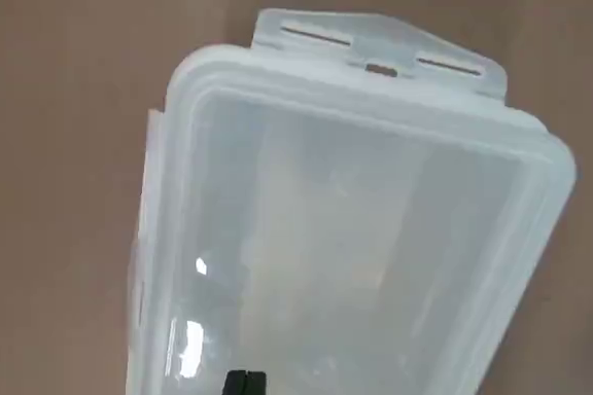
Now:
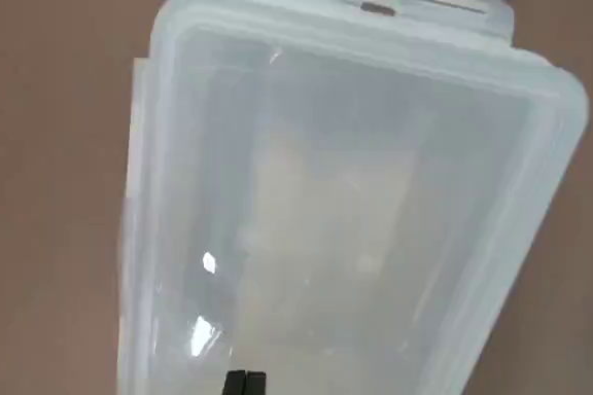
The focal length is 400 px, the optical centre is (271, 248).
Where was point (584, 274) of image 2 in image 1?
[571, 298]
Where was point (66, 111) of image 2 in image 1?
[71, 141]
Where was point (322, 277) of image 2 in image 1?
[321, 301]
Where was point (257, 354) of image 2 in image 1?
hidden
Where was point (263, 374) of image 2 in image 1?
on the gripper
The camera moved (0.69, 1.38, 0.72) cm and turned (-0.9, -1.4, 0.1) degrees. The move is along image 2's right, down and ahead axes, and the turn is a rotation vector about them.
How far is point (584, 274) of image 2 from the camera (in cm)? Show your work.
In image 1: (571, 298)
Lens distortion: small
Without the rotation = (571, 298) rotated by (0.9, 1.4, -0.1) degrees = (586, 292)
Disparity in y = 292 - 274 = 18 px
Pixels from centre = 292 - 248 = 44 px
Depth = (focal length * move down - pixels from centre * move ahead) / disparity = (400 * 1.38 - 44 * 0.72) / 18 = (552 - 31.68) / 18 = 520.32 / 18 = 28.9 cm
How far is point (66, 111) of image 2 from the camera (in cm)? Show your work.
In image 1: (71, 141)
Lens distortion: small
Without the rotation = (71, 141) rotated by (0.9, 1.4, -0.1) degrees = (82, 136)
Disparity in y = 136 - 111 = 25 px
Pixels from centre = 136 - 248 = -112 px
Depth = (focal length * move down - pixels from centre * move ahead) / disparity = (400 * 1.38 - (-112) * 0.72) / 25 = (552 - (-80.64)) / 25 = 632.64 / 25 = 25.3 cm
